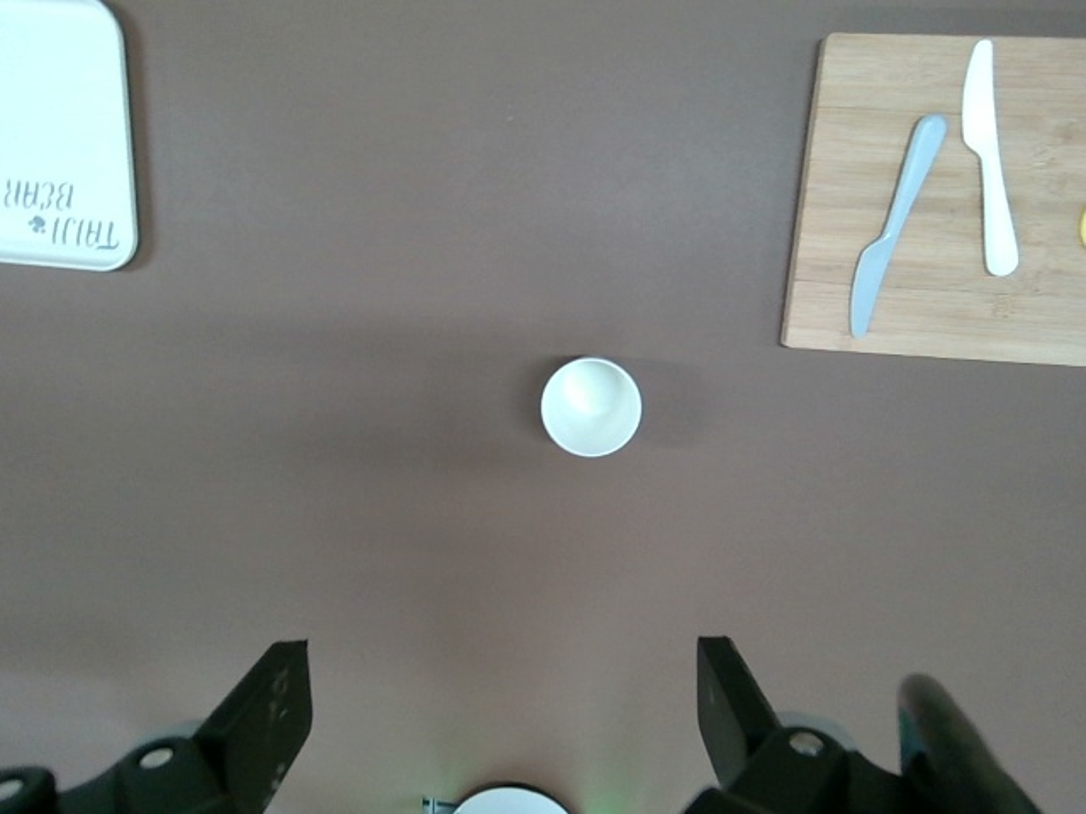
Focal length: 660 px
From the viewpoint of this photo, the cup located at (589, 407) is 21 inches away.
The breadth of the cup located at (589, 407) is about 3 inches.
